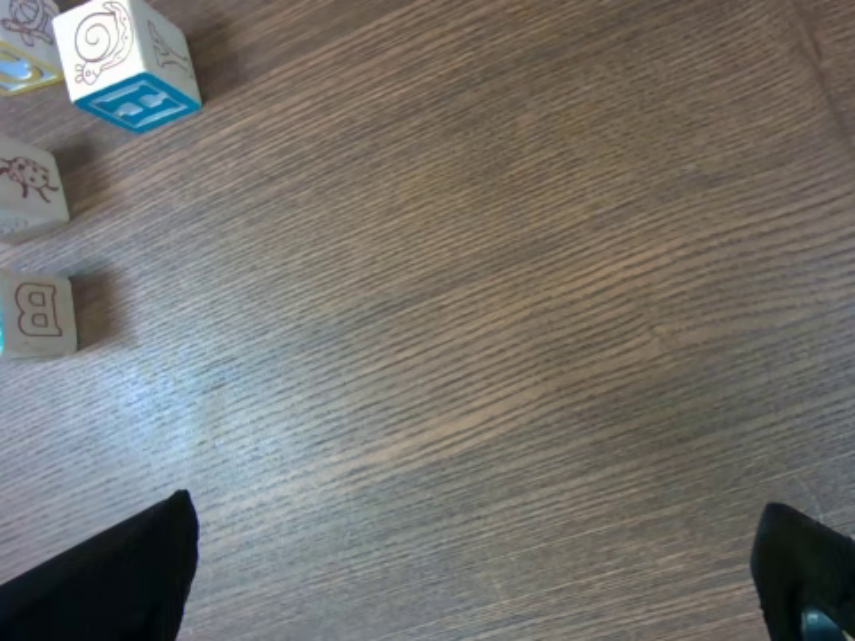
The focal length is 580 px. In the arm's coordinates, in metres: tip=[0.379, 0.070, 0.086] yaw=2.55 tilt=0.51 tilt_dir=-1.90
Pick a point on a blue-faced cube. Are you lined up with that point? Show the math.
Blue-faced cube: at (127, 59)
Going straight down, the gripper lands at: (518, 441)
Error right in the image: about -0.127 m
Error up in the image: about 0.124 m
Image right, in the arm's axes = (cos(yaw), sin(yaw)) = (cos(2.55), sin(2.55)) = (-0.830, 0.558)
Image up, in the arm's axes = (-sin(yaw), cos(yaw)) = (-0.558, -0.830)
Move = error right * image right + error up * image up = -0.127 * (-0.830, 0.558) + 0.124 * (-0.558, -0.830) = (0.036, -0.174) m
New position = tip + move = (0.379, 0.070) + (0.036, -0.174) = (0.415, -0.104) m
Distance to move = sqrt(0.036^2 + (-0.174)^2) = 0.178 m
Lined up (within 0.02 m)? 0.178 >= 0.02, so no
